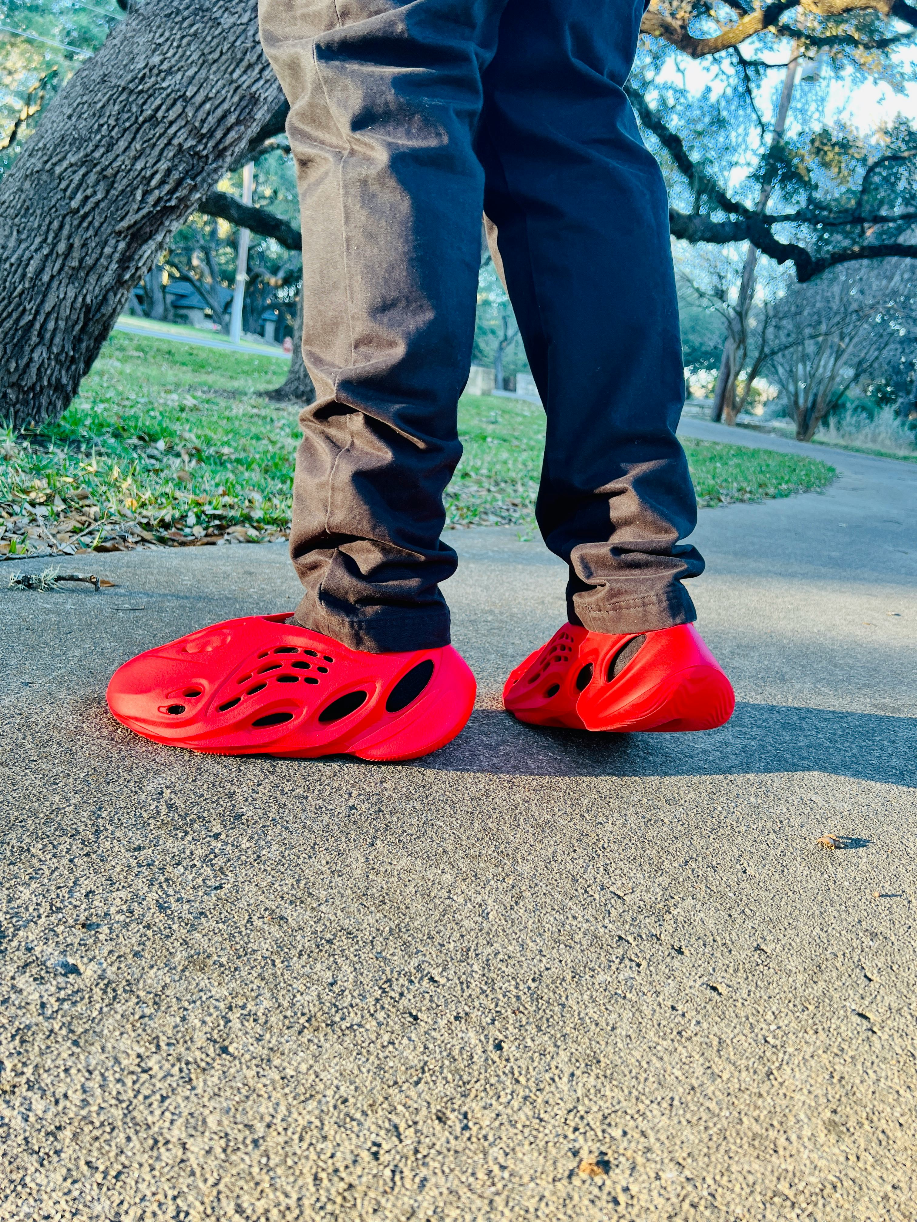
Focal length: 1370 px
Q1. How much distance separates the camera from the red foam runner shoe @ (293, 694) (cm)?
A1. I'd say 109.0 cm.

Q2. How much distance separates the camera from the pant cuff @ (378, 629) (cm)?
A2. I'd say 109.3 cm.

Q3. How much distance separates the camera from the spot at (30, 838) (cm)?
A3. I'd say 105.3 cm.

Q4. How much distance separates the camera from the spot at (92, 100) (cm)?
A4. I'd say 147.4 cm.

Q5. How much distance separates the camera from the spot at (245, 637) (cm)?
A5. I'd say 110.0 cm.

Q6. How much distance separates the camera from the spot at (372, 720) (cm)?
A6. I'd say 109.3 cm.

